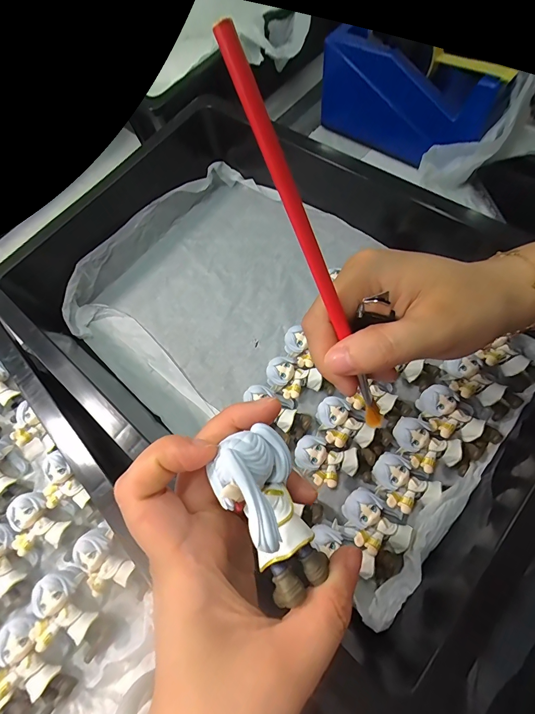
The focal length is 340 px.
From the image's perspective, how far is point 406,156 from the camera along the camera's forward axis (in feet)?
1.275

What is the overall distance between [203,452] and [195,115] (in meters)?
0.382

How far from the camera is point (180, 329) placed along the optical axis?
0.360m

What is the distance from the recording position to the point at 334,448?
274 mm

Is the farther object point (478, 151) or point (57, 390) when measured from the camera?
point (478, 151)

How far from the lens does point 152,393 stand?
1.079 feet

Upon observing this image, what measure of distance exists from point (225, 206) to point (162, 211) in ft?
0.242

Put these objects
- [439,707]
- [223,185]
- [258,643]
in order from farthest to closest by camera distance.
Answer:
1. [223,185]
2. [439,707]
3. [258,643]

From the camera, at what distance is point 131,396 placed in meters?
0.333

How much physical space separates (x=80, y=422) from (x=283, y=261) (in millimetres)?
251

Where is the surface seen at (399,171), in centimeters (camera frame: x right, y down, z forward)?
(16.0, -22.4, 40.8)

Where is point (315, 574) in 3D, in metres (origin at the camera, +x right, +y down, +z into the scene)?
(0.018, 0.080, 0.124)

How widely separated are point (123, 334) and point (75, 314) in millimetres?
57

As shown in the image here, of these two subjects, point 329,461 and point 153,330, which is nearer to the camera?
point 329,461

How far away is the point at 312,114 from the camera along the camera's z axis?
1.441 ft

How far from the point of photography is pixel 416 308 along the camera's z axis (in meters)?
0.143

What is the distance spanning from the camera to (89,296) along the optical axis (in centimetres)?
37.4

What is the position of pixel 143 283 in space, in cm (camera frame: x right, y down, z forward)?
(-14.2, -8.4, 38.5)

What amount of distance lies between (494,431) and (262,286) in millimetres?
250

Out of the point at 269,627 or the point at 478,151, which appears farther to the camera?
the point at 478,151

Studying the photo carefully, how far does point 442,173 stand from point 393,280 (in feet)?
0.907

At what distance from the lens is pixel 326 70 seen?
0.379m

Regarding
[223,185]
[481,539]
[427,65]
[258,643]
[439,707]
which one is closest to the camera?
[258,643]
